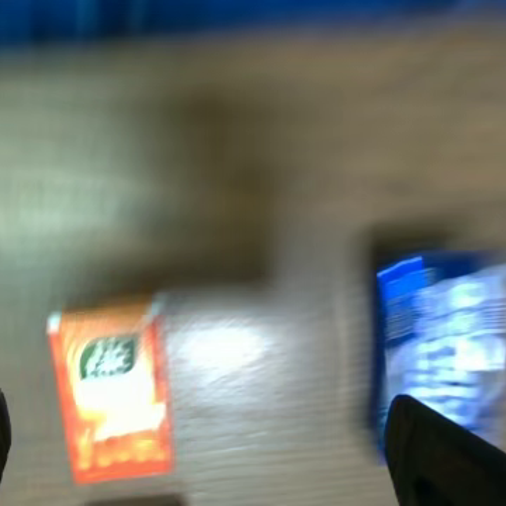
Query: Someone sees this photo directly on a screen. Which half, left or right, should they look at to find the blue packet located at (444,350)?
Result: Right
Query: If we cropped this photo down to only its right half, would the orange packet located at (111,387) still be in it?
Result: No
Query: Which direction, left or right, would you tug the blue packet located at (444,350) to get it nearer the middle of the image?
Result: Left
